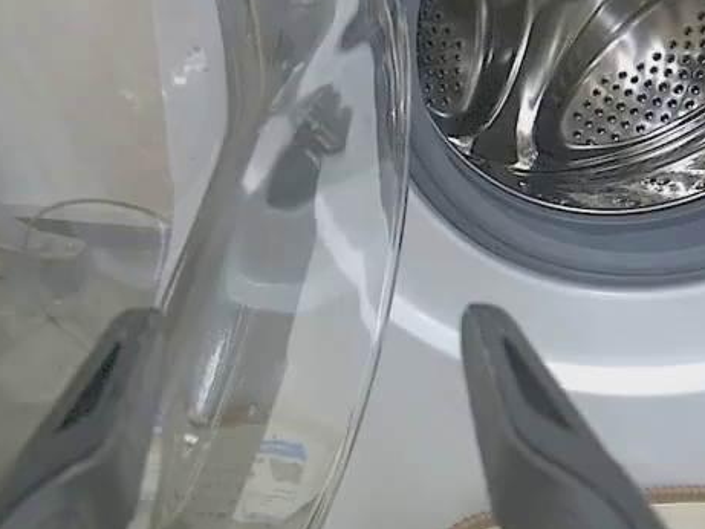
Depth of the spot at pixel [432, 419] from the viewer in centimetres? About 58.2 cm
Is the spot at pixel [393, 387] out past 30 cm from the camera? Yes
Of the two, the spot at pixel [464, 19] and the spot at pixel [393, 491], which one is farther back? The spot at pixel [464, 19]
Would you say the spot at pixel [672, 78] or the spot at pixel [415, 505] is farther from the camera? The spot at pixel [672, 78]
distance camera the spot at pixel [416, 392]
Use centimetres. About 57.1 cm
